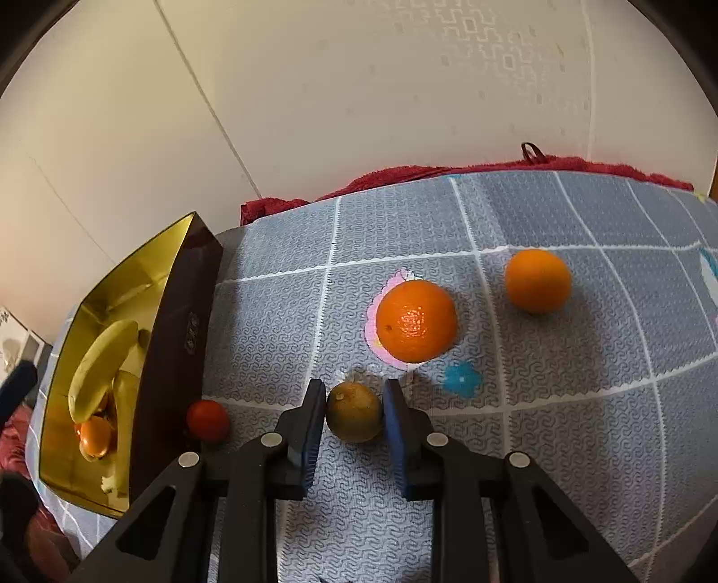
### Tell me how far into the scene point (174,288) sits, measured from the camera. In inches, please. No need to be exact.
7 inches

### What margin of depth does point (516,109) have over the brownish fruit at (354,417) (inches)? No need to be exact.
3 inches

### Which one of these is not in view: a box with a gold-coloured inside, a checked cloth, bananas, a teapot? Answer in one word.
Teapot

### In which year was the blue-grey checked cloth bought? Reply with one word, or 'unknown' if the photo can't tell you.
Unknown

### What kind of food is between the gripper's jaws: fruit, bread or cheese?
Fruit

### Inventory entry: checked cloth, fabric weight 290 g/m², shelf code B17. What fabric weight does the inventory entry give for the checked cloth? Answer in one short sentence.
The entry gives a fabric weight of 290 g/m².

